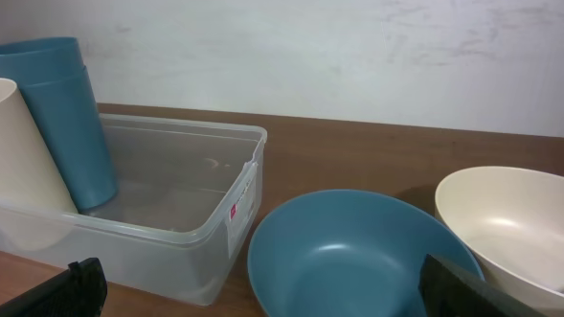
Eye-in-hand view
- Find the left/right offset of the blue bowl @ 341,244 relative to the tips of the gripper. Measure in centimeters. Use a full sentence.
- Relative to the jaws, the side-to-side position of the blue bowl @ 341,244 is 8.6 centimeters to the right.
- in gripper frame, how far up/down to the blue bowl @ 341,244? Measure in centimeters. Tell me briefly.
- It's 13.5 centimeters down.
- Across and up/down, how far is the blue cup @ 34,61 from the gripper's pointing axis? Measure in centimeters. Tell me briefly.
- Shift 21.4 centimeters to the left and 3.5 centimeters up.
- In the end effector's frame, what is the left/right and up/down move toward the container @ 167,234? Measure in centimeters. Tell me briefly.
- Go 6.4 centimeters to the left and 7.1 centimeters down.
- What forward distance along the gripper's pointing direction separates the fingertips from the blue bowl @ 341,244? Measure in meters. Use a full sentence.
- The fingertips would come level with the blue bowl @ 341,244 after a forward move of 0.178 meters.
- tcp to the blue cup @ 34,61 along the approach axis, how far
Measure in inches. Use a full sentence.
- The forward distance from the fingertips along the gripper's pointing direction to the blue cup @ 34,61 is 9.3 inches.
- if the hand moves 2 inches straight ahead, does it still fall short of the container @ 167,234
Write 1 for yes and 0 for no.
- 1
